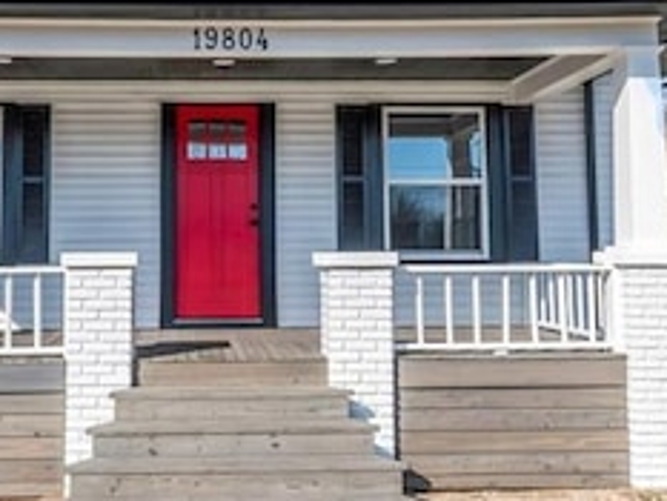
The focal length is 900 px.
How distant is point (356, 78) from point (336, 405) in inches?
141

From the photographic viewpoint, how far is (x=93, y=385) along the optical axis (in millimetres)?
6063

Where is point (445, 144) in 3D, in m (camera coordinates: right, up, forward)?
(1.07, 1.06, 9.02)

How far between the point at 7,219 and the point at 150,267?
141cm

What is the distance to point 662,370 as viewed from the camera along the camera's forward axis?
6750 mm

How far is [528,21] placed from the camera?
6683mm

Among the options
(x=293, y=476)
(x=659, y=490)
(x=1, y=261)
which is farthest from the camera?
(x=1, y=261)

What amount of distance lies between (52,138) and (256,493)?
4.32 m

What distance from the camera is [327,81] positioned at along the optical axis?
28.1 feet

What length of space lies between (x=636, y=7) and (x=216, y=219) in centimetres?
408

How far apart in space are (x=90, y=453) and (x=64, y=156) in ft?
10.9

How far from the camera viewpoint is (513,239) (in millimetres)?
8862

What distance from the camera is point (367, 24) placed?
6521mm

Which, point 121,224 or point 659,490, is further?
point 121,224

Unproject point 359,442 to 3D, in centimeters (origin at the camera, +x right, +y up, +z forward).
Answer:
(14, -121, 596)

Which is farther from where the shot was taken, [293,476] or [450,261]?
[450,261]

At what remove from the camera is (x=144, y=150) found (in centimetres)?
844

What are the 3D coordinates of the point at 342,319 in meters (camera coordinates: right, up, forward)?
(0.04, -0.46, 6.34)

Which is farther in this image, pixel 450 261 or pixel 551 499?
pixel 450 261

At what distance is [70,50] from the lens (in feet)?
20.3

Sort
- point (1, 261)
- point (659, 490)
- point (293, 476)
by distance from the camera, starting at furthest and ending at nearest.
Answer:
1. point (1, 261)
2. point (659, 490)
3. point (293, 476)

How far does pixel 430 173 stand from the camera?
8.98 m

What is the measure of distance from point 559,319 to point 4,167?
507 centimetres
